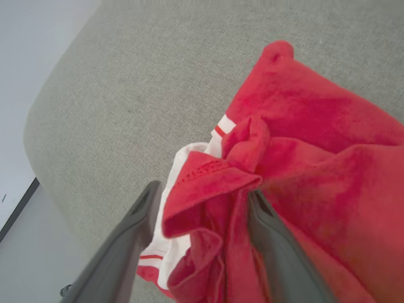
Estimate how far from the lens pixel 371,97 is. Answer in a sentence.
It's roughly 13.6 centimeters from the lens.
Estimate how far from the lens pixel 146,121 is. Answer in a sentence.
It's roughly 22.7 centimeters from the lens.
Estimate how far from the lens pixel 79,98 is. Answer in a sentence.
It's roughly 29.9 centimeters from the lens.
Estimate how far from the lens pixel 140,90 is. Answer in a sentence.
It's roughly 24.6 centimeters from the lens.
Estimate how far from the lens pixel 331,46 is. Answer in a sentence.
It's roughly 15.8 centimeters from the lens.
Estimate how far from the lens pixel 96,133 is. Answer in a sentence.
It's roughly 26.0 centimeters from the lens.
Work out how far pixel 389,20 is from the camera's viewpoint. Tell me briefly.
Somewhere near 15.0 centimeters.
So how far is pixel 371,97 from pixel 96,133? Tell me briefly.
Straight line: 27.6 centimeters.
